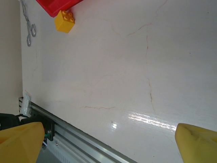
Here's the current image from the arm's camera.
**In the gripper's frame of reference, is the yellow lego at pixel (64,21) up or down from the jaws' axis, and how much (inches)?**
2.3 up

**left or right of the gripper, the yellow lego at pixel (64,21)?**
left

**What forward distance along the gripper's axis separates the fingertips from the yellow lego at pixel (64,21) (inches)? Leave out the unit.**
10.6

